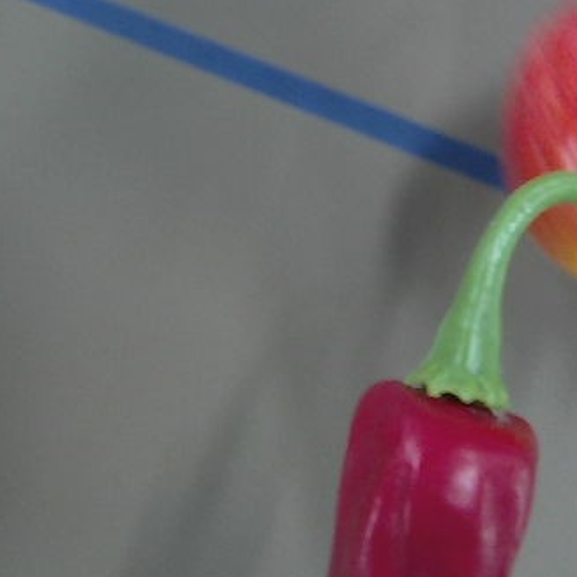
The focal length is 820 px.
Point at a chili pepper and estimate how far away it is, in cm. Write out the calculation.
Position in the image: (438, 473)
Edges: (371, 386), (529, 425)
Apparent size = √((529 − 371)² + (425 − 386)²) = 163 px
Physical size ≈ 2.6 cm
Depth = focal length × physical size ÷ apparent size = 820 × 2.6 ÷ 163 = 13.1 cm
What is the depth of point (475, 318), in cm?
14.6
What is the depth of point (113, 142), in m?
0.267
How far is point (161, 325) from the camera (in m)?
0.264
